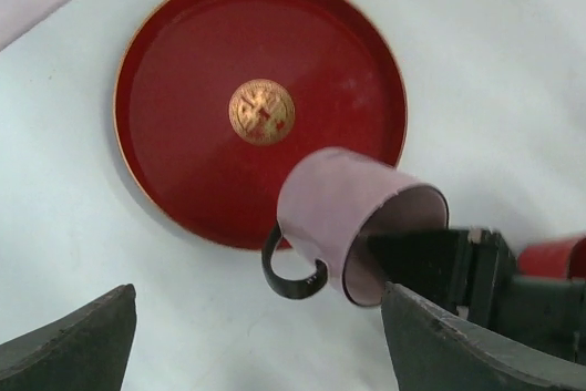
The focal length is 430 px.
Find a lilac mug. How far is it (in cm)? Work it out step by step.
Pixel: (342, 197)
Edges: (330, 282), (383, 164)
Apparent size = √((383 - 330)² + (282 - 164)²) = 129 px
True size ≈ 8.7 cm
Distance from the camera = focal length × true size / apparent size = 430 × 8.7 / 129 = 29.0 cm
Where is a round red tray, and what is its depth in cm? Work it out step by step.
Pixel: (254, 72)
Edges: (131, 174), (372, 25)
Apparent size = √((372 - 131)² + (174 - 25)²) = 283 px
True size ≈ 30.1 cm
Distance from the camera = focal length × true size / apparent size = 430 × 30.1 / 283 = 45.7 cm
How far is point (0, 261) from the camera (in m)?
0.433
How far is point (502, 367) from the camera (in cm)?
7.8
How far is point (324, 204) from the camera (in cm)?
28.2
